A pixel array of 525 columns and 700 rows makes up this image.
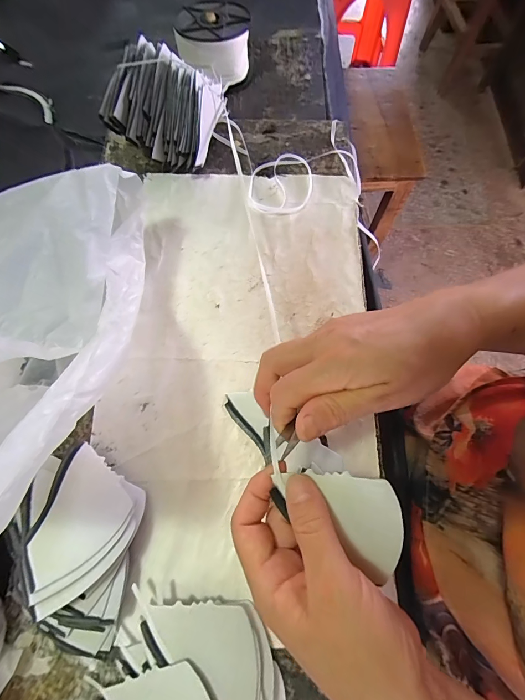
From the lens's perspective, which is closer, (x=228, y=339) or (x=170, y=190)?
(x=228, y=339)

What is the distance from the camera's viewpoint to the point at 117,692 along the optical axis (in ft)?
0.754

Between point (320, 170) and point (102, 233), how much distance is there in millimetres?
268

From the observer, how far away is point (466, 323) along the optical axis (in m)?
0.205

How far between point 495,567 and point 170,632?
258 millimetres

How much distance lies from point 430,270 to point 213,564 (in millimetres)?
1238

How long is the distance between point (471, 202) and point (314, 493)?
151.2 cm

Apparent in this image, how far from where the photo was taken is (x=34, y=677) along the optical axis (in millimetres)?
241

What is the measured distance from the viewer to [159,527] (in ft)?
0.890

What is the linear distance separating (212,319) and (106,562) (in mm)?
212

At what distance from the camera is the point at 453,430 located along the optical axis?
1.174 feet

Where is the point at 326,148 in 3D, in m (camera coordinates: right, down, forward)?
(0.077, -0.242, 0.405)

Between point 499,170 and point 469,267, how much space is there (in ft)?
1.763

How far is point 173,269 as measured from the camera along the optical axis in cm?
35.2

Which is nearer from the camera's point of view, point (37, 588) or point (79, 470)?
point (37, 588)

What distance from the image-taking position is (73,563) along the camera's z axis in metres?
0.229

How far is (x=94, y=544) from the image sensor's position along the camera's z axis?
237 mm

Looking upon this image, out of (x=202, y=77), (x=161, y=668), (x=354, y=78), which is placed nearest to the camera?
(x=161, y=668)

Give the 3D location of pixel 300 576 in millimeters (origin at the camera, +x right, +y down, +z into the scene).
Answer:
(21, 125, 185)

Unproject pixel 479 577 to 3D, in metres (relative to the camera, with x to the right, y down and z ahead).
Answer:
(0.185, 0.194, 0.287)

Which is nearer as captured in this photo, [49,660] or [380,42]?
[49,660]

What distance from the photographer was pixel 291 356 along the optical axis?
22.8cm

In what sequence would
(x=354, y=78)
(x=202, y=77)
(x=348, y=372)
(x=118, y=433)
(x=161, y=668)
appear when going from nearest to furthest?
1. (x=348, y=372)
2. (x=161, y=668)
3. (x=118, y=433)
4. (x=202, y=77)
5. (x=354, y=78)
